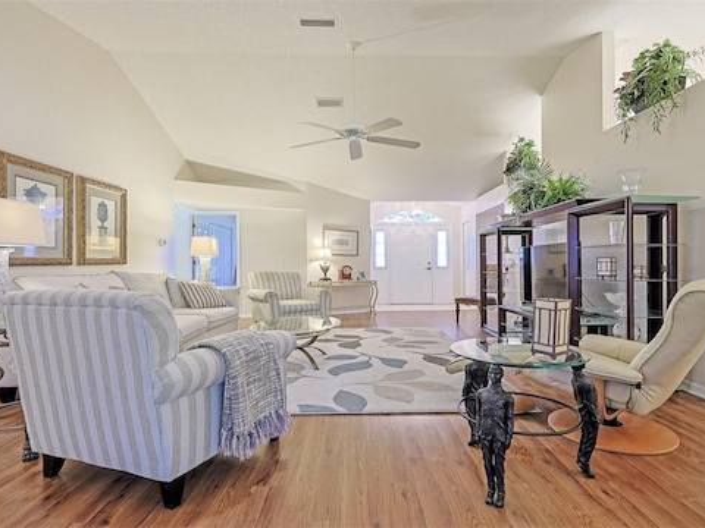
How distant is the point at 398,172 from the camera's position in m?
7.20

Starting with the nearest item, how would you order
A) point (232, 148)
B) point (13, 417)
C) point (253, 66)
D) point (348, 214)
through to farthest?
1. point (13, 417)
2. point (253, 66)
3. point (232, 148)
4. point (348, 214)

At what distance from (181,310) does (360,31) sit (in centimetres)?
348

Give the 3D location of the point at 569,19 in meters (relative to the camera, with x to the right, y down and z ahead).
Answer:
(2.03, -2.28, 3.70)

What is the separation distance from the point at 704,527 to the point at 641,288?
2127 millimetres

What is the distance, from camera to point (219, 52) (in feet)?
14.9

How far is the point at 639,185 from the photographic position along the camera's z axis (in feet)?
10.1

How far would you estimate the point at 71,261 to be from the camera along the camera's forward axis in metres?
4.27

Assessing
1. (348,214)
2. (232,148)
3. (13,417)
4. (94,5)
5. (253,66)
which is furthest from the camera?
(348,214)

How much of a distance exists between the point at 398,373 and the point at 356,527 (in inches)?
82.3

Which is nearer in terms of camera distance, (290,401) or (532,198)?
(290,401)

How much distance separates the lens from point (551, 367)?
1816 mm

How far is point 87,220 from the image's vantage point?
450cm

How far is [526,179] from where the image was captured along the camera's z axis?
4.36 meters

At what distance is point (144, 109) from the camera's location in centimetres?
559

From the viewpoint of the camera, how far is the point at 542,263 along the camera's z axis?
446cm

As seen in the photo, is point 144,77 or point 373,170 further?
point 373,170

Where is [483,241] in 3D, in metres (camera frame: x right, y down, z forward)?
(1.82, -0.32, 5.51)

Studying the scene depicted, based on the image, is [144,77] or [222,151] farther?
[222,151]

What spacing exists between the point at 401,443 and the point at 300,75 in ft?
14.2

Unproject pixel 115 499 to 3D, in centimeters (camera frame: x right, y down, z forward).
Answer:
(-101, 100, 176)

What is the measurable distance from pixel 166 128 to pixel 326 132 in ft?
7.81

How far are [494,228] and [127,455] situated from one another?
174 inches
